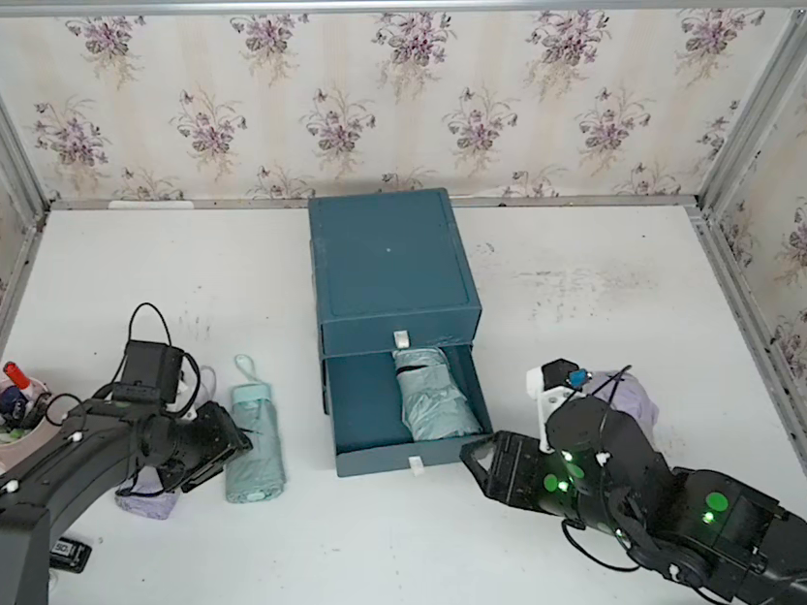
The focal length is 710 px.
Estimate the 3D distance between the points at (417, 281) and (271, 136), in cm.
46.1
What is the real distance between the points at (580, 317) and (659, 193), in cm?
35.1
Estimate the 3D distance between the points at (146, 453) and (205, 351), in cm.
38.4
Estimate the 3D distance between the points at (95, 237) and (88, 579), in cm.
56.4
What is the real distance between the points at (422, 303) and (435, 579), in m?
0.328
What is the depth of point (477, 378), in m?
0.857
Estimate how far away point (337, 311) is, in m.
0.810
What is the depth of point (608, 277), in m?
1.134
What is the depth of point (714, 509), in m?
0.533
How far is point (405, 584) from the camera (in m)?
0.836
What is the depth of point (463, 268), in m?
0.850
